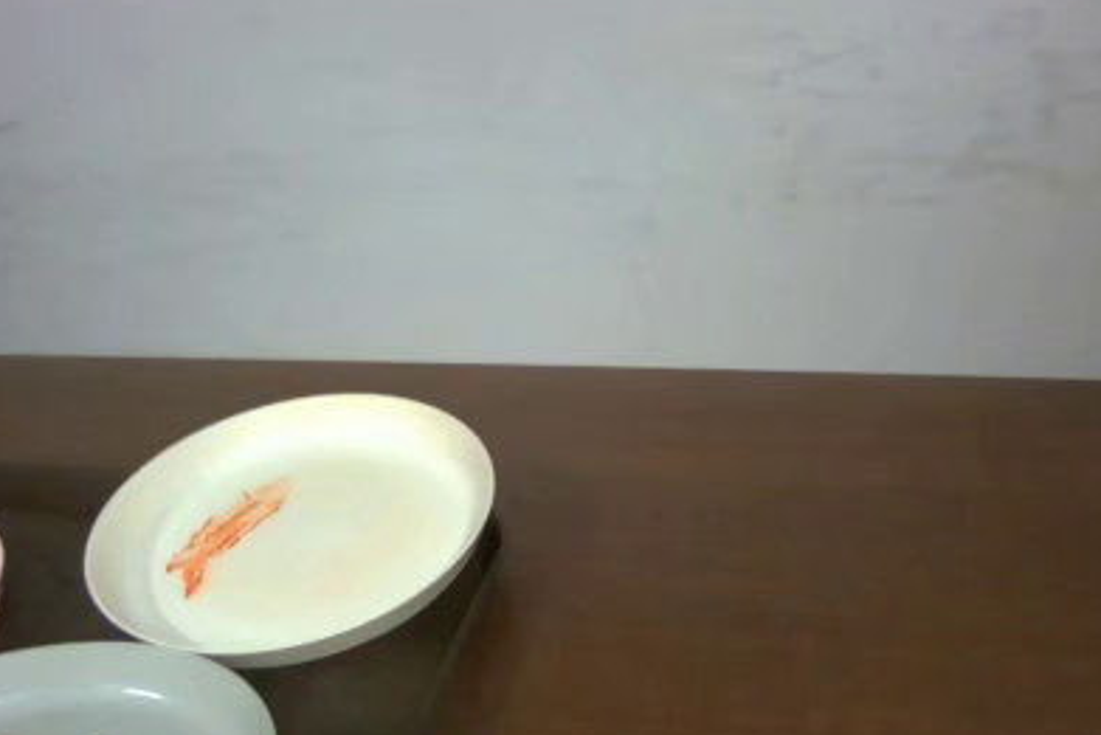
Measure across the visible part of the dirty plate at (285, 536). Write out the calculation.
Actual size ~ 18.5 cm
Edge pixels: (87, 583), (494, 481)
Size in pixels = sqrt((494 - 87)**2 + (583 - 481)**2) = 420 px
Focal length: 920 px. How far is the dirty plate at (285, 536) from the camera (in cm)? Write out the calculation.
Distance = focal length * actual size / size in pixels = 920 * 18.5 / 420 = 40.5 cm
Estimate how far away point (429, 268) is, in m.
0.625
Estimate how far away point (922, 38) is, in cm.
50.2
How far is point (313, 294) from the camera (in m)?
0.652
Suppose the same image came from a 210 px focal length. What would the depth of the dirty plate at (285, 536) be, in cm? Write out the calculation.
Distance = focal length * actual size / size in pixels = 210 * 18.5 / 420 = 9.2 cm
